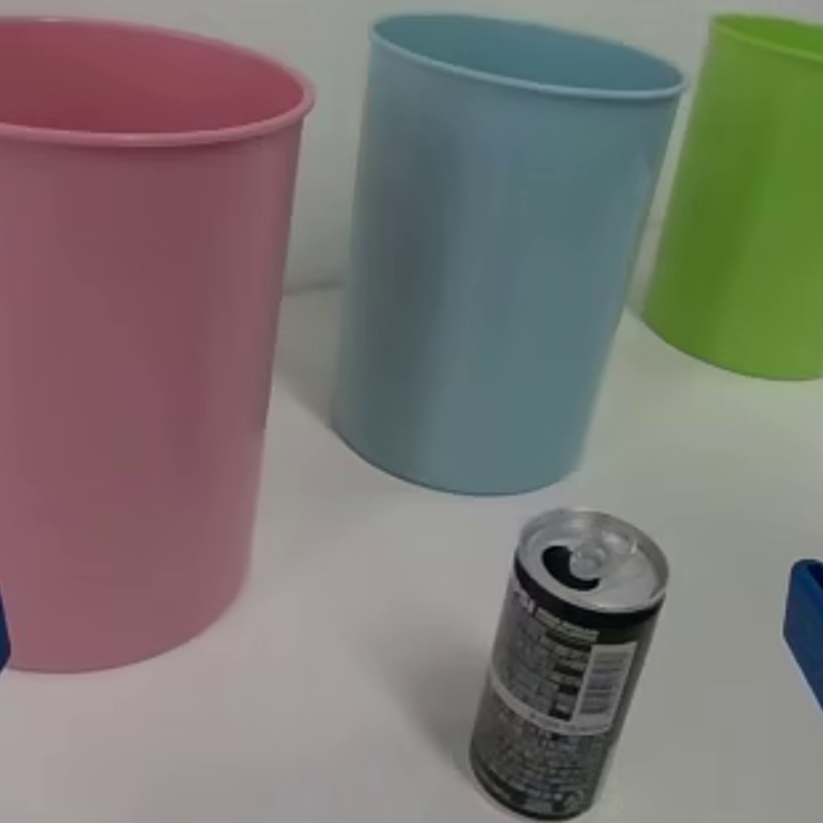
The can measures 2.0 in across.
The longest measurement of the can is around 4.4 in.
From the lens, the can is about 13.3 in away.
